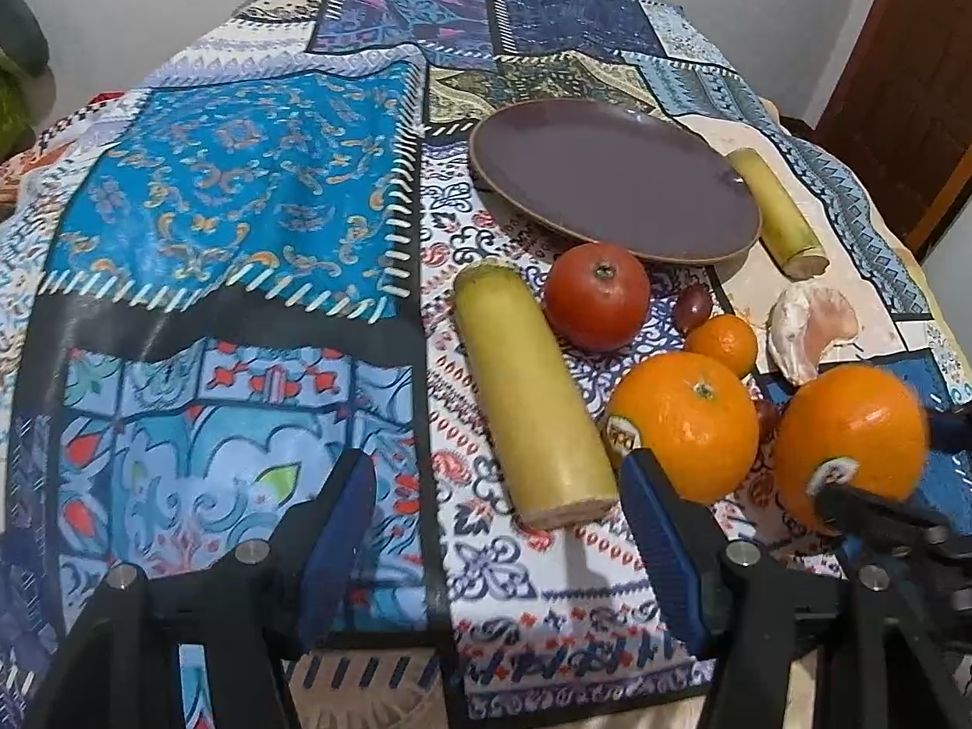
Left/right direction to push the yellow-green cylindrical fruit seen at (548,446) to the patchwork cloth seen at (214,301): left.
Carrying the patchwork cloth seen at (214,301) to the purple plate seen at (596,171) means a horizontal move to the right in the frame.
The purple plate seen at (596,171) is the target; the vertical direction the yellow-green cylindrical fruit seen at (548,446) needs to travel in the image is up.
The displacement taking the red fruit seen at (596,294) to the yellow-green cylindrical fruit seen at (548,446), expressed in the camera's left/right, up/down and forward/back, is 2.4 cm left, 5.5 cm down and 3.9 cm back.
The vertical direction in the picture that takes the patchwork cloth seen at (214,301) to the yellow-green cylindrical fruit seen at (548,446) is down.
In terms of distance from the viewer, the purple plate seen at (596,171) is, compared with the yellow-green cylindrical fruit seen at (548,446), farther.
